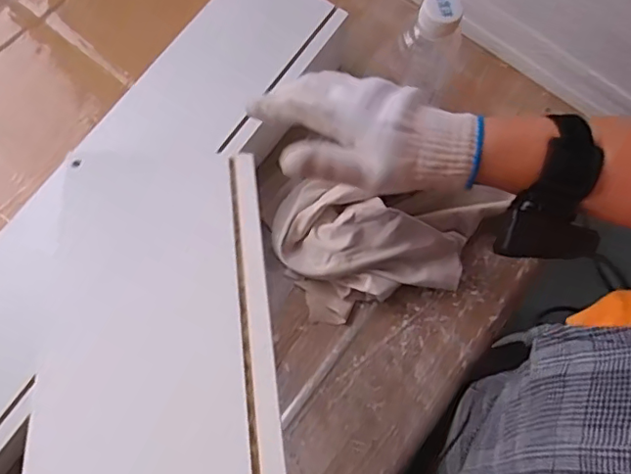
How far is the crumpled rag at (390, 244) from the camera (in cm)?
52.1
